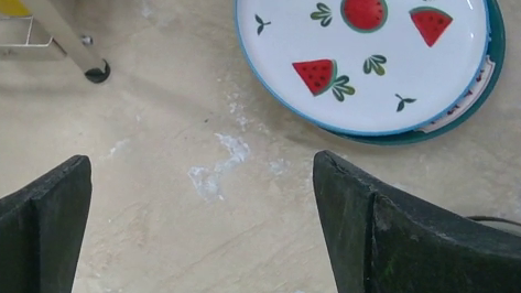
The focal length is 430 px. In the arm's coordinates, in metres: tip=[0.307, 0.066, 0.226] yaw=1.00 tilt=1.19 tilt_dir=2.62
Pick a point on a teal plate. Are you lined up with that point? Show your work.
Teal plate: at (497, 45)
Going straight down, the gripper lands at: (230, 205)
Gap right in the picture ≈ 0.217 m
Gap up in the picture ≈ 0.121 m
Picture right, in the arm's axes = (cos(yaw), sin(yaw)) = (cos(1.00), sin(1.00)) = (0.540, 0.841)
Picture up, in the arm's axes = (-sin(yaw), cos(yaw)) = (-0.841, 0.540)
Move = gap right × picture right + gap up × picture up = 0.217 × (0.540, 0.841) + 0.121 × (-0.841, 0.540) = (0.015, 0.248) m
Goal = tip + move = (0.307, 0.066) + (0.015, 0.248) = (0.322, 0.314) m
Length of the move = √(0.015² + 0.248²) = 0.248 m
Lined up (within 0.02 m)? 0.248 ≥ 0.02, so no
